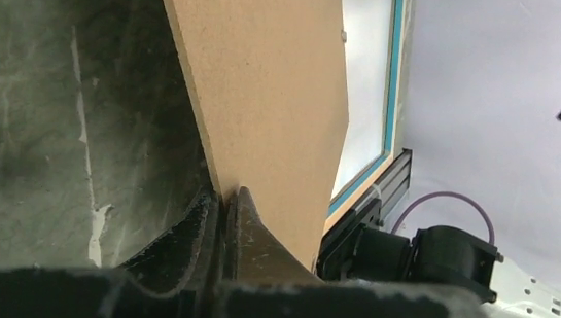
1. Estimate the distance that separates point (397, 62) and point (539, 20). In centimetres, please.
~24.2 centimetres.
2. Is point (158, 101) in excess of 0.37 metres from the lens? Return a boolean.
False
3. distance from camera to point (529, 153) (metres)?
~0.701 metres.
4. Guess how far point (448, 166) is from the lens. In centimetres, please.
~76.4 centimetres.
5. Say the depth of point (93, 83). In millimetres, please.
~190 millimetres.
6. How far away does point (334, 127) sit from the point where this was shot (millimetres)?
~360 millimetres.
